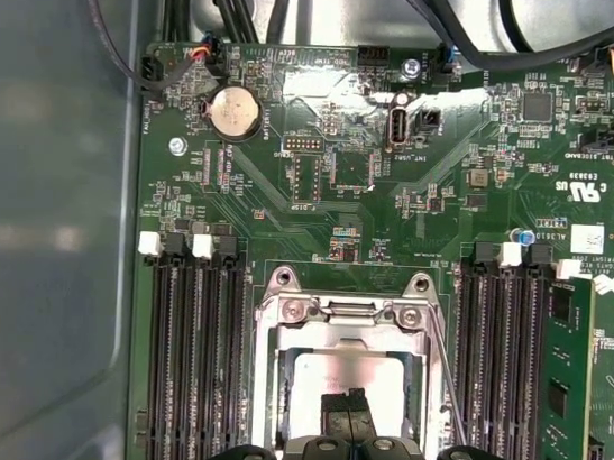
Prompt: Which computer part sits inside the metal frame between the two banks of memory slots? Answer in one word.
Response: Processor

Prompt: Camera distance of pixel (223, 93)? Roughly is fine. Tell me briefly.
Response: Roughly 179 mm from the viewpoint.

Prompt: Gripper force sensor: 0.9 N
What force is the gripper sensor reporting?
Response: The gripper sensor is reporting a force of 0.9 N.

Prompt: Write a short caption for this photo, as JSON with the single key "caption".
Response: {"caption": "A robot gripper working above a green circuit board"}

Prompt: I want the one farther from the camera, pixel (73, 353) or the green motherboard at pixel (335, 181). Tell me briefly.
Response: It's the green motherboard at pixel (335, 181).

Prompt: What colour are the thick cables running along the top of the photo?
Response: Black

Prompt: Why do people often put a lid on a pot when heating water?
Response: A lid keeps heat and steam in, so the water boils sooner.

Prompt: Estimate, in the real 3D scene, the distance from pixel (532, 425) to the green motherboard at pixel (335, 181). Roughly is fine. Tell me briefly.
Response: I get 125 mm.

